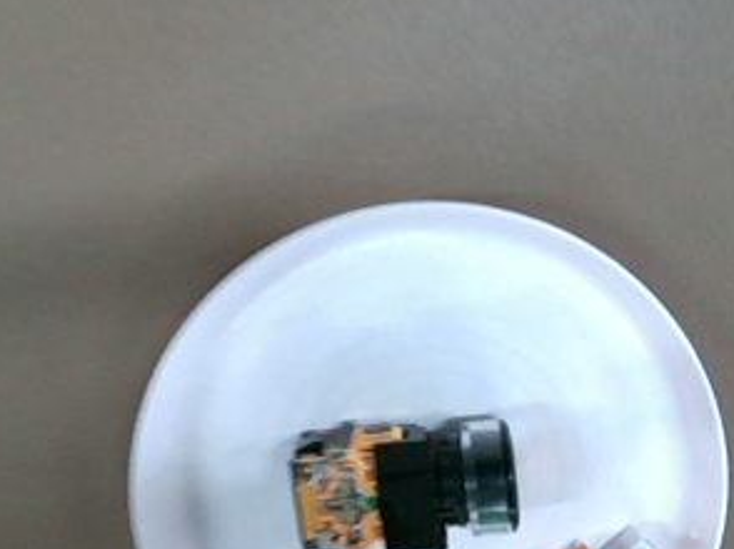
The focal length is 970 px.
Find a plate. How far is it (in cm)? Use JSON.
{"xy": [340, 328], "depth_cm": 30.5}
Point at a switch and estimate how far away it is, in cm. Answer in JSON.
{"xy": [400, 487], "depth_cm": 28.8}
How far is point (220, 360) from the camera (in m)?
0.304
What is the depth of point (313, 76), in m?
0.293
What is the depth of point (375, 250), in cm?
30.0
